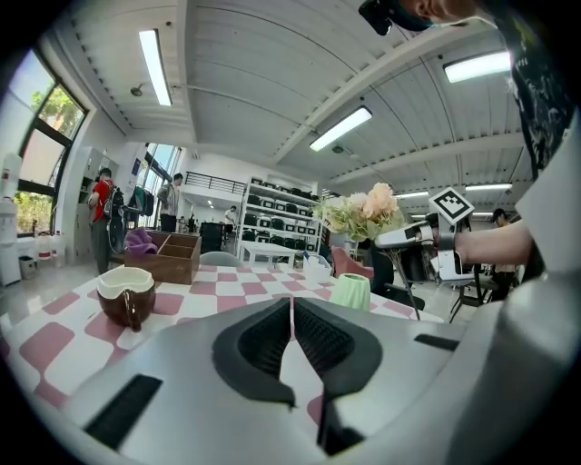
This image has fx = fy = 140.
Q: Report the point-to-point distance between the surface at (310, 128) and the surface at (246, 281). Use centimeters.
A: About 241cm.
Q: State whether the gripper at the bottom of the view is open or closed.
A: The gripper looks closed or nearly closed, with its two dark fingertips together.
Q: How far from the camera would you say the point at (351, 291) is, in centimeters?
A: About 14cm.
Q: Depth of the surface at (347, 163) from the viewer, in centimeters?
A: About 307cm.
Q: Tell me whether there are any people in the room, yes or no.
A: Yes, several people can be seen in the room.
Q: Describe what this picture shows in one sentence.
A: A fisheye view past a gripper's dark fingertips shows a table with a checkered cloth, a brown and cream cup, a wooden box with compartments, a pale green ribbed object and some flowers, in a bright room with shelves and several people.
